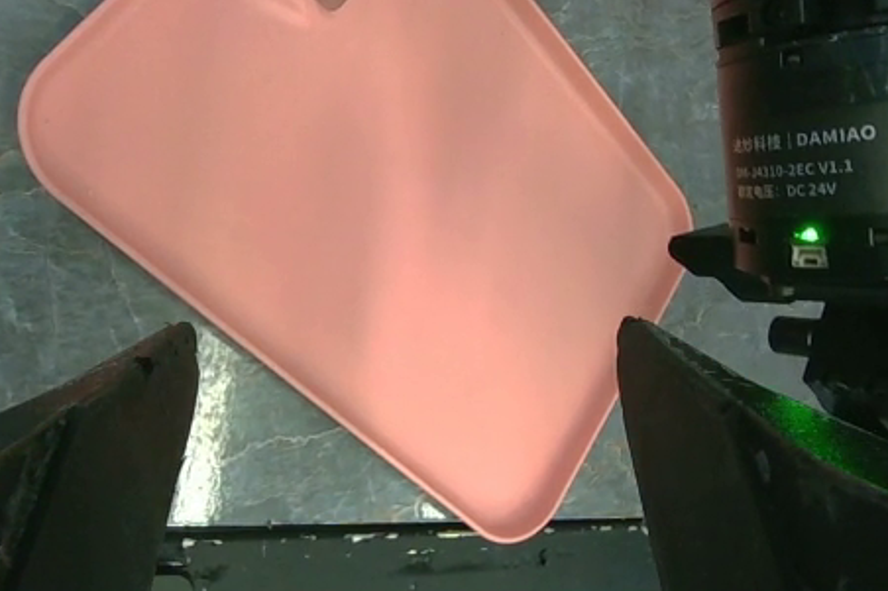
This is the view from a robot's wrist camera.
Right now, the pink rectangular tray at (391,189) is 21 centimeters from the gripper tips.
